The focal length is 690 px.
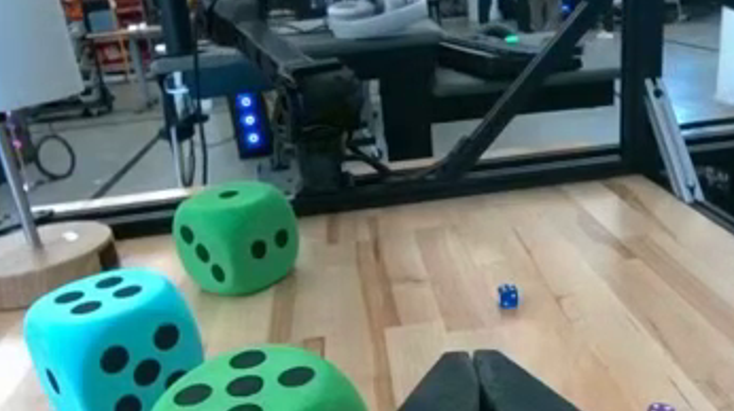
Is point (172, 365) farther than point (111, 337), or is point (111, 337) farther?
point (172, 365)

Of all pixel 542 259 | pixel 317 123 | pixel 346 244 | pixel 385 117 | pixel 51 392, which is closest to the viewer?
pixel 51 392

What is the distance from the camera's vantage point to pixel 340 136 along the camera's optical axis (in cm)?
75.1

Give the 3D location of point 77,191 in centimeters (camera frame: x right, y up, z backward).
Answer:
(-149.1, 6.4, -365.8)

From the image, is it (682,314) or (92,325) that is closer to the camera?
(92,325)

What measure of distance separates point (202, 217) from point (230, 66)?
596 millimetres

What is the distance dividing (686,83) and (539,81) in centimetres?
379.6

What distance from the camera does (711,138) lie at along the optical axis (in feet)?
2.589

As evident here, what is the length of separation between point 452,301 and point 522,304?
0.055 meters

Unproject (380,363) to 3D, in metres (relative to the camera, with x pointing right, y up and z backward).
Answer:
(0.010, -0.107, -0.458)

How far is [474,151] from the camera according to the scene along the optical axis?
30.18 inches

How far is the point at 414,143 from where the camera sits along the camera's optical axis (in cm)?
112.3

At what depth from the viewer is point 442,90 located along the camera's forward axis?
111.4cm

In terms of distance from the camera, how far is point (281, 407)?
0.938ft

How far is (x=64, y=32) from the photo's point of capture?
62.7 centimetres

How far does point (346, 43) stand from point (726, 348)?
0.777 metres

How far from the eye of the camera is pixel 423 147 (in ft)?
3.700

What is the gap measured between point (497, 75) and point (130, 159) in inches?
135.76

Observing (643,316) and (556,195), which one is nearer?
(643,316)

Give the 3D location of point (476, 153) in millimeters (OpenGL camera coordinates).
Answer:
(122, 57, -766)

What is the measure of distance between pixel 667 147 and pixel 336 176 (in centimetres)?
35.8

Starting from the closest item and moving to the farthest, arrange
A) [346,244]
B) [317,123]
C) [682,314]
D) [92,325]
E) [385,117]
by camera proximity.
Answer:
[92,325], [682,314], [346,244], [317,123], [385,117]

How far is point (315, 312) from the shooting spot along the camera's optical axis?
1.787ft
